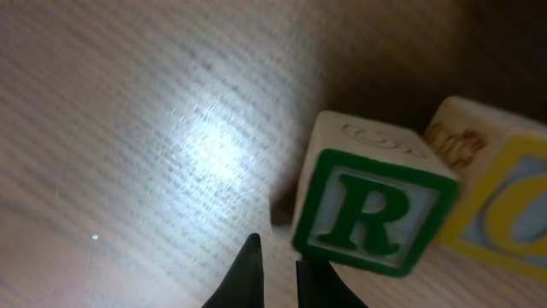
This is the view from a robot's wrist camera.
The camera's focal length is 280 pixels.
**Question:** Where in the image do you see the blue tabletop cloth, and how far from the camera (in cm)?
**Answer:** No blue tabletop cloth in this image

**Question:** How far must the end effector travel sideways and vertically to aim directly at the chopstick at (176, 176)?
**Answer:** No chopstick visible

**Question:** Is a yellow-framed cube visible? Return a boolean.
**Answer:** True

